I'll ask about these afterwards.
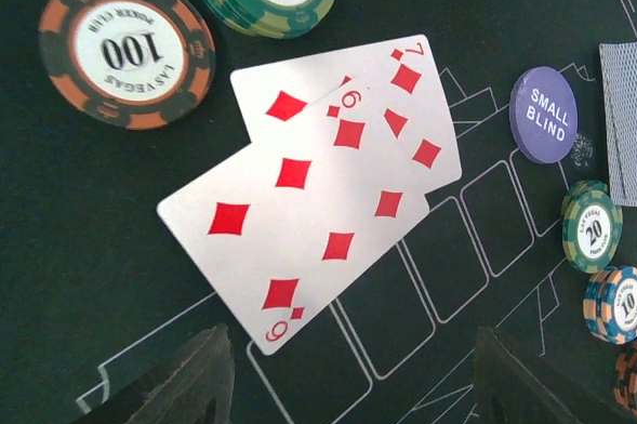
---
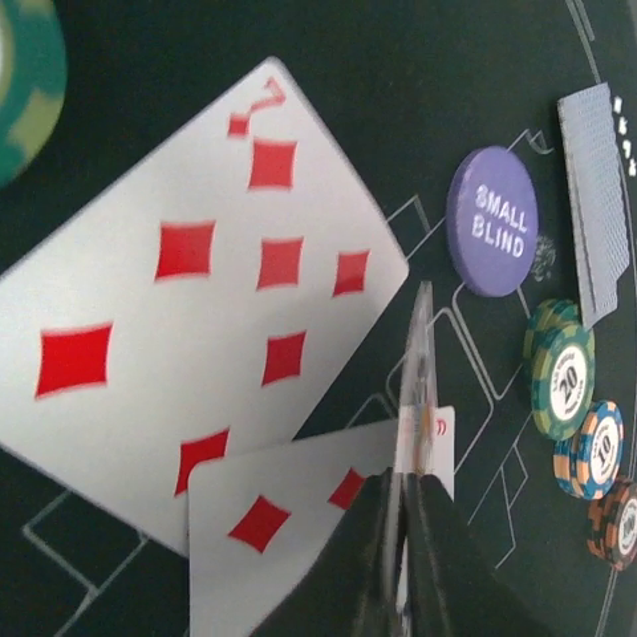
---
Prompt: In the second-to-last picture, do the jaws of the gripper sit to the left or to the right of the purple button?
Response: Left.

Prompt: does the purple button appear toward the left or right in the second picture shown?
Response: Right.

